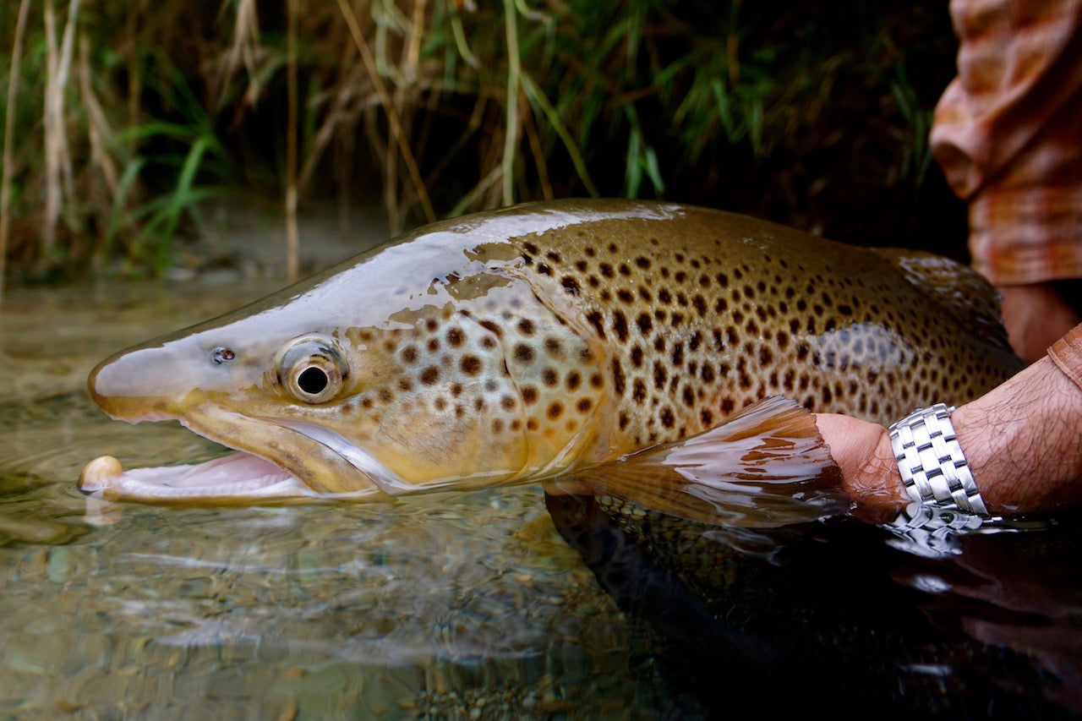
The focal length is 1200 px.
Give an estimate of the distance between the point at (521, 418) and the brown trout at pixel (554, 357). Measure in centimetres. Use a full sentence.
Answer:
The Euclidean distance from the point at (521, 418) to the brown trout at pixel (554, 357) measures 2.8 cm.
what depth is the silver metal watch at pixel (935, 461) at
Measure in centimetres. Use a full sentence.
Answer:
The camera sees the silver metal watch at pixel (935, 461) at a depth of 46.9 cm.
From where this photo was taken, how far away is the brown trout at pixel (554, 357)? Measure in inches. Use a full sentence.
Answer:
Along the camera's viewing axis, the brown trout at pixel (554, 357) is 18.8 in out.
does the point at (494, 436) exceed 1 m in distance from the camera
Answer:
Nope.
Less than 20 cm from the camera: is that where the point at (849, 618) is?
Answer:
Nope.
